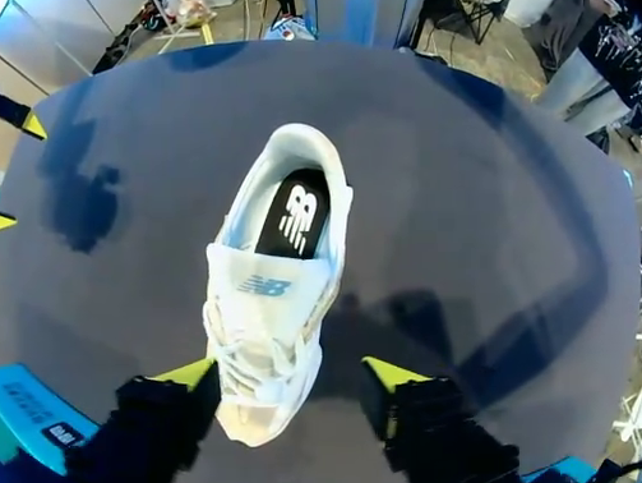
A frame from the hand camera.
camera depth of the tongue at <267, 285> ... 177 mm
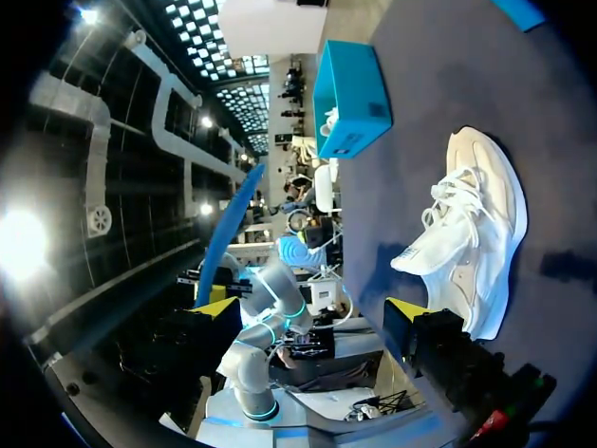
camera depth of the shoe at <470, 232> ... 135 mm
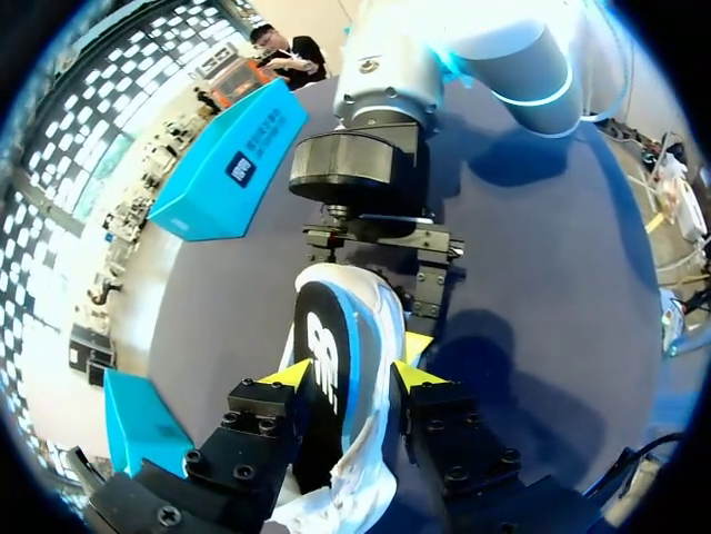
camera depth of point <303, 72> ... 1285 mm
